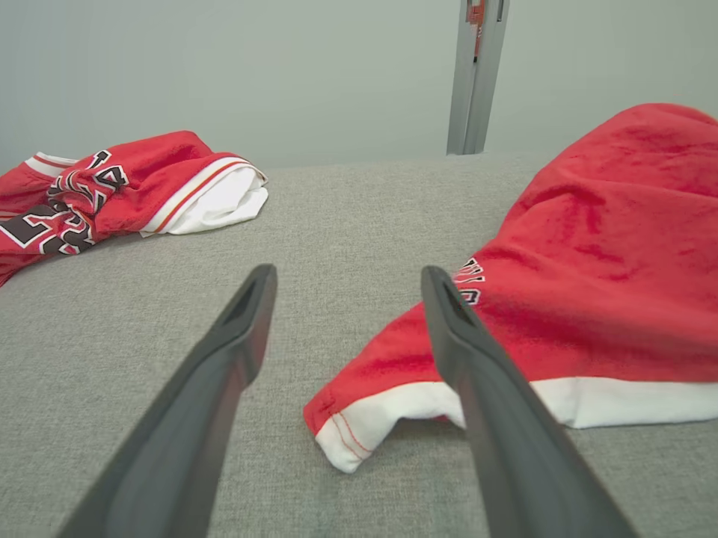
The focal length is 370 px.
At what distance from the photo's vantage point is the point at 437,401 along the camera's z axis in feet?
0.53

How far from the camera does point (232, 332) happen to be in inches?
3.09

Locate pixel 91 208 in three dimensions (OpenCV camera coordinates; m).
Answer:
(-0.228, -0.051, 0.294)

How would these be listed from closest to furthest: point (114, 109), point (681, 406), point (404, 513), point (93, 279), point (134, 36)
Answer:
point (404, 513)
point (681, 406)
point (93, 279)
point (134, 36)
point (114, 109)

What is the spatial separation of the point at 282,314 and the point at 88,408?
0.388 feet

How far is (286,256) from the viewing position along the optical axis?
0.28 metres

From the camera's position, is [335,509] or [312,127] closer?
[335,509]

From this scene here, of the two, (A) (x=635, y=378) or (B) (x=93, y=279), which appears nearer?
(A) (x=635, y=378)

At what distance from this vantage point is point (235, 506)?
0.16 meters

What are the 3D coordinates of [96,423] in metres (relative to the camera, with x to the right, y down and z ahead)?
(-0.139, 0.082, 0.185)

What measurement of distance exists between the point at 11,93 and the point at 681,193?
3.079 ft

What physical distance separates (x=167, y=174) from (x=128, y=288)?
0.11 meters

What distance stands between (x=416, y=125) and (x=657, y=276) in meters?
0.56

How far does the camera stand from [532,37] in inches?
23.67

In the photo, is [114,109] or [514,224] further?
[114,109]

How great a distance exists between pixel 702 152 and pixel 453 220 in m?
0.15

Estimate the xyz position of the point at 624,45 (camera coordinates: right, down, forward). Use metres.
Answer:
(0.450, -0.379, 0.613)

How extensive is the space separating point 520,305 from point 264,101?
61.2 centimetres

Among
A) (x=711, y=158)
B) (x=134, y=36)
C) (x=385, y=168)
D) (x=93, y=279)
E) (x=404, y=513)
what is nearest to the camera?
(x=404, y=513)

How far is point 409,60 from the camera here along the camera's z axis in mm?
613

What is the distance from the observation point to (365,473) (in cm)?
16.6

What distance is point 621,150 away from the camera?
22.3cm

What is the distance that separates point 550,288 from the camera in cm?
18.0
